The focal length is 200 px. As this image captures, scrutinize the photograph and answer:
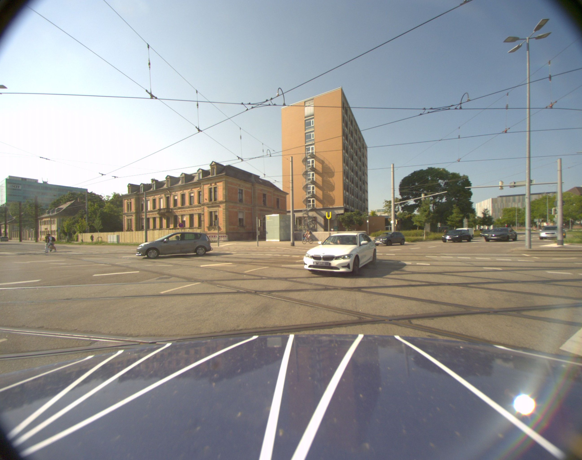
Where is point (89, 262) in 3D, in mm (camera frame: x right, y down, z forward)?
(-12315, 1798, 12405)

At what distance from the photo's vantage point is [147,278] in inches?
297

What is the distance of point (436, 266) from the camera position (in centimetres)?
819

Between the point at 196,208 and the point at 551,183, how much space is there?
45.2m

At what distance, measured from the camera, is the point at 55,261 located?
41.1 ft

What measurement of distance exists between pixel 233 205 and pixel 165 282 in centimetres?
2940

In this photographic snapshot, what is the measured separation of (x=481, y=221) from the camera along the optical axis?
147ft

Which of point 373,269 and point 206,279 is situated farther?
point 373,269

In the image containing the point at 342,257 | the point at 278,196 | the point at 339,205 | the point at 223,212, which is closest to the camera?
the point at 342,257

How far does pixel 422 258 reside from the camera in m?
10.8

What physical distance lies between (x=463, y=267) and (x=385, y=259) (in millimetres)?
3146

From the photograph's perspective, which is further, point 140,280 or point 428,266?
point 428,266

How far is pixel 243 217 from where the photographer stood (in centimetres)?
3749

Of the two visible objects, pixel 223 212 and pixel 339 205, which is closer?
pixel 223 212

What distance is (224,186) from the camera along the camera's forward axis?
33.6 meters

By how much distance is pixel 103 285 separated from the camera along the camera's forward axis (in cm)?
661

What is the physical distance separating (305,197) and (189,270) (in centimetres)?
5160

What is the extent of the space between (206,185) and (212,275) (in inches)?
1248

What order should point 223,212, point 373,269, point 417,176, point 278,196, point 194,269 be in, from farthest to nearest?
point 417,176 > point 278,196 > point 223,212 > point 194,269 > point 373,269

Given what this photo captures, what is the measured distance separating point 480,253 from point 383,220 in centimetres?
4192

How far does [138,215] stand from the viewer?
4831cm

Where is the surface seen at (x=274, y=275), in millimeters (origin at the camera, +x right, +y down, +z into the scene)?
(-668, 1627, 7642)

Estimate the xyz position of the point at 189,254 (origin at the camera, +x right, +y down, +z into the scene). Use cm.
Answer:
(-666, 146, 1328)
